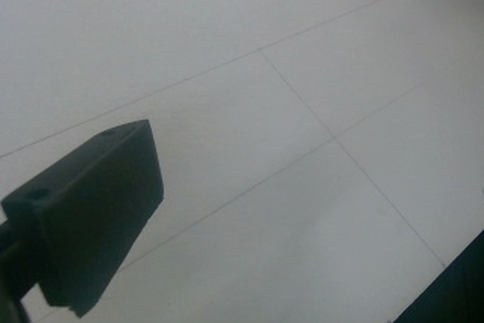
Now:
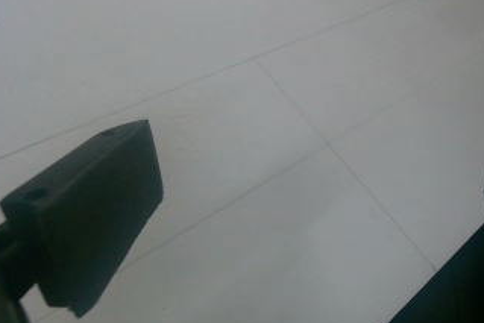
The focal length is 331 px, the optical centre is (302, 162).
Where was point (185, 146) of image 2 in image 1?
[189, 141]
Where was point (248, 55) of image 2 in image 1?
[252, 47]
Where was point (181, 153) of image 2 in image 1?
[185, 149]
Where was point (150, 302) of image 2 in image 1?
[155, 299]
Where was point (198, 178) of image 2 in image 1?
[202, 173]
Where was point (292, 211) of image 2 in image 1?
[297, 206]
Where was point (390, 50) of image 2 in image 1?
[398, 40]
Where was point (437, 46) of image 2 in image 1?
[447, 34]
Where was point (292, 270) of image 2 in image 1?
[297, 266]
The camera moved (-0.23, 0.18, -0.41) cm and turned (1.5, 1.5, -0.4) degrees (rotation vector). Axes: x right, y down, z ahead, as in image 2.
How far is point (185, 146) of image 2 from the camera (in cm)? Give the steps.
In image 1: (189, 141)
Lens distortion: small
Without the rotation = (189, 141) rotated by (-1.5, -1.5, 0.4) degrees = (180, 149)
Parallax in x = 180 - 185 = -5 px, too small to triangulate
Depth ≈ 21.1 cm
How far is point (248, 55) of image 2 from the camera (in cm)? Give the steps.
In image 1: (252, 47)
Lens distortion: small
Without the rotation = (252, 47) rotated by (-1.5, -1.5, 0.4) degrees = (244, 56)
Parallax in x = 244 - 248 = -4 px, too small to triangulate
Depth ≈ 25.9 cm
